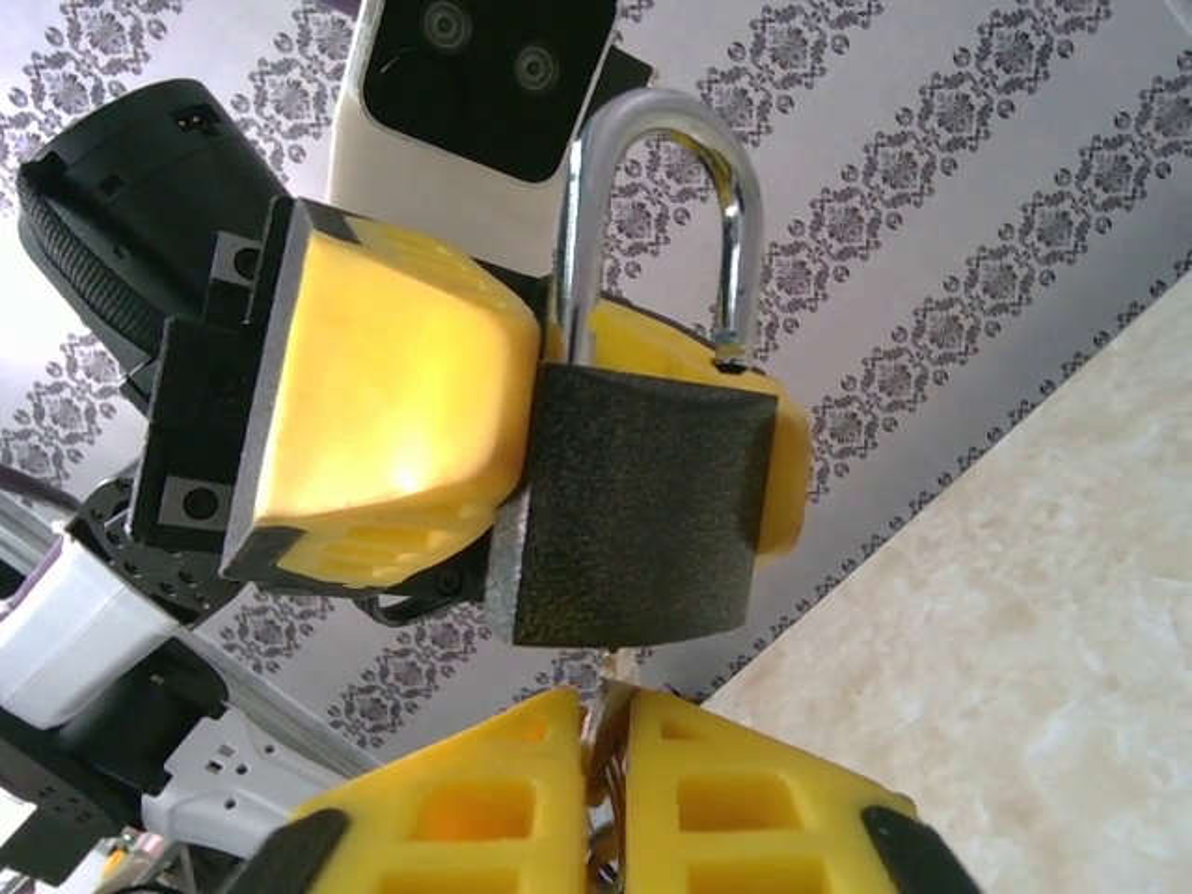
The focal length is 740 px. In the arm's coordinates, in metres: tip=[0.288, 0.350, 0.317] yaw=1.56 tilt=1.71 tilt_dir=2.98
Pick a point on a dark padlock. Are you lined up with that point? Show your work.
Dark padlock: at (626, 526)
Going straight down, the gripper lands at: (601, 731)
Error right in the picture ≈ 0.025 m
Error up in the picture ≈ -0.012 m, after correcting for the viewing angle (in raw pixels, the point is above the landing spot)
Picture right, in the arm's axes = (cos(yaw), sin(yaw)) = (cos(1.56), sin(1.56)) = (0.011, 1.000)
Picture up, in the arm's axes = (-sin(yaw), cos(yaw)) = (-1.000, 0.011)
Move = error right * picture right + error up * picture up = 0.025 * (0.011, 1.000) + (-0.012) * (-1.000, 0.011) = (0.012, 0.025) m
Goal = tip + move = (0.288, 0.350) + (0.012, 0.025) = (0.300, 0.375) m
Distance to move = sqrt(0.012^2 + 0.025^2) = 0.028 m
Lined up (within 0.02 m)? 0.028 >= 0.02, so no
